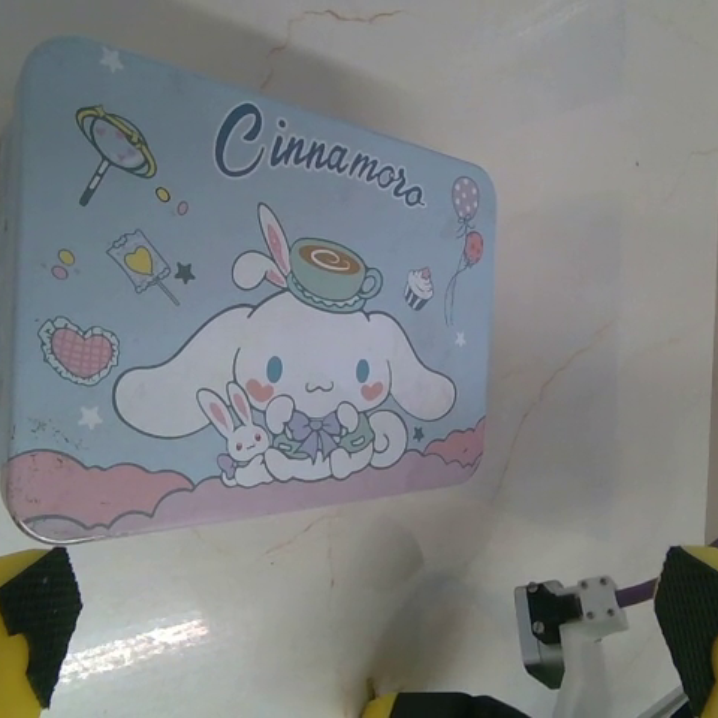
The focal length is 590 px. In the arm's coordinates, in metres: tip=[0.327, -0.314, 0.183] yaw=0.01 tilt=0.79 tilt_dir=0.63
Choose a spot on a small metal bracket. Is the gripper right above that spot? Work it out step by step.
Small metal bracket: pixel (569, 630)
Going straight down, the gripper lands at: (156, 481)
Error right in the picture ≈ 0.183 m
Error up in the picture ≈ -0.096 m
Picture right, in the arm's axes = (cos(yaw), sin(yaw)) = (cos(0.01), sin(0.01)) = (1.000, 0.010)
Picture up, in the arm's axes = (-sin(yaw), cos(yaw)) = (-0.010, 1.000)
Move = error right * picture right + error up * picture up = 0.183 * (1.000, 0.010) + (-0.096) * (-0.010, 1.000) = (0.184, -0.094) m
Goal = tip + move = (0.327, -0.314) + (0.184, -0.094) = (0.511, -0.408) m
Distance to move = sqrt(0.184^2 + (-0.094)^2) = 0.207 m
Lined up (within 0.02 m)? 0.207 >= 0.02, so no
